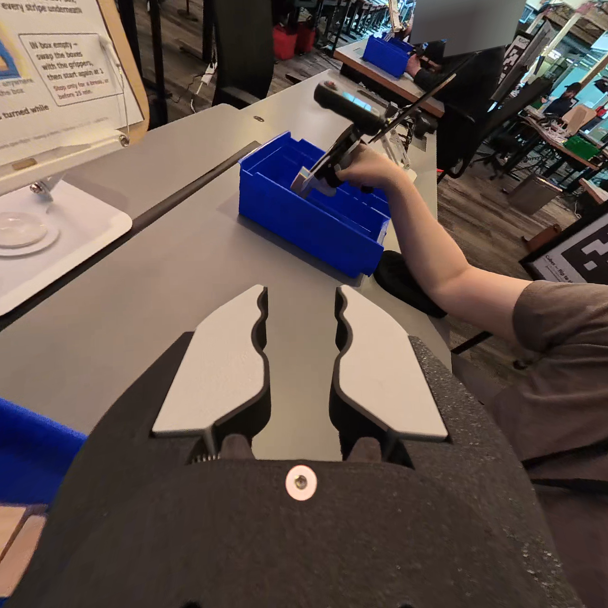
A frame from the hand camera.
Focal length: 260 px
**Question:** Say whether point (8, 376) is located less than 10 cm from the camera that shot this. Write 1 for yes and 0 for no.
**Answer:** 0

**Question:** Would you say point (567, 384) is behind point (283, 454), depth-wise, from the camera's view? Write 1 for yes and 0 for no.
**Answer:** 1

**Question:** What's the 3D distance point (363, 273) to point (567, 384), in cm?
**Answer:** approximately 34.4 cm

**Question:** Point (595, 352): less than 62 cm from camera? Write 1 for yes and 0 for no.
**Answer:** 1

**Question:** how far away is point (363, 273) from the camera in this shot
In cm, please.
**Answer:** approximately 53.3 cm

**Question:** Between point (50, 164) and point (425, 137), which is at greater depth?
**Answer:** point (425, 137)

